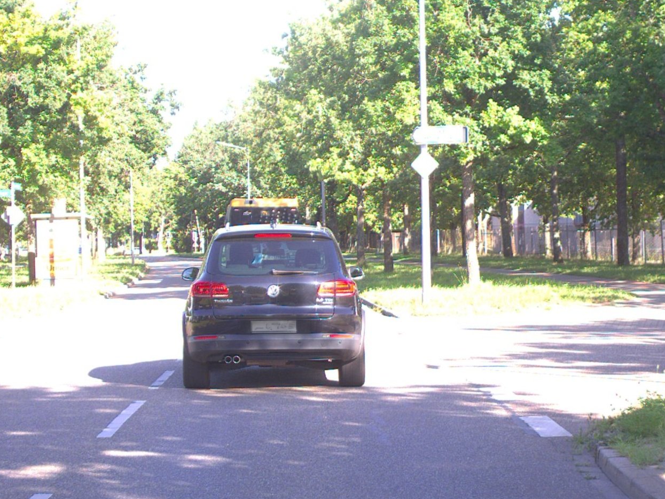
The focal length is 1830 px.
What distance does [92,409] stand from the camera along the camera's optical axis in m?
16.7

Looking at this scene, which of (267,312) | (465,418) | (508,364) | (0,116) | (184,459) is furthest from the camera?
(0,116)

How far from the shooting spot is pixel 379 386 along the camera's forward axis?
18.0 metres

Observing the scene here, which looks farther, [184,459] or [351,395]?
[351,395]

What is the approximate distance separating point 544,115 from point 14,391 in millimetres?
26619

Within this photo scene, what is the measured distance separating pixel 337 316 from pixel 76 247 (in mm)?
42231

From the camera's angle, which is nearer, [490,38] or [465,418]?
[465,418]

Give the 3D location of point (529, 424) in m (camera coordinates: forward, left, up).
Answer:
(14.91, -1.61, -1.42)

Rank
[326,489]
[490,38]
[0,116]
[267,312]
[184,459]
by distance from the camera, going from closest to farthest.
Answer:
[326,489], [184,459], [267,312], [490,38], [0,116]

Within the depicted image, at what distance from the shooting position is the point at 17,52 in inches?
1949

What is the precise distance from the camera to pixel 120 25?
4975cm

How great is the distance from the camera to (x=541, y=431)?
47.3ft

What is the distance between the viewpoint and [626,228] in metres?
77.9

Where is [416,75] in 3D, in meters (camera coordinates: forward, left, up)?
(42.64, -1.96, 4.03)

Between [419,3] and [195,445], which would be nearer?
[195,445]

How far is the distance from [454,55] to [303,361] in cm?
2597

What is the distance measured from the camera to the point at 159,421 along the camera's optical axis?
15.3 metres

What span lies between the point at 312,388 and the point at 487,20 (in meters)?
25.2

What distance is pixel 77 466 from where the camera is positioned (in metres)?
12.4

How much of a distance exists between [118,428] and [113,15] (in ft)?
141

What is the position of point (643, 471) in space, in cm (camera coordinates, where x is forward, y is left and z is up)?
(1154, -197, -139)

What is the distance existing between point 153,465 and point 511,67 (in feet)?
99.8

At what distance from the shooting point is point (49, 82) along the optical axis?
156 feet
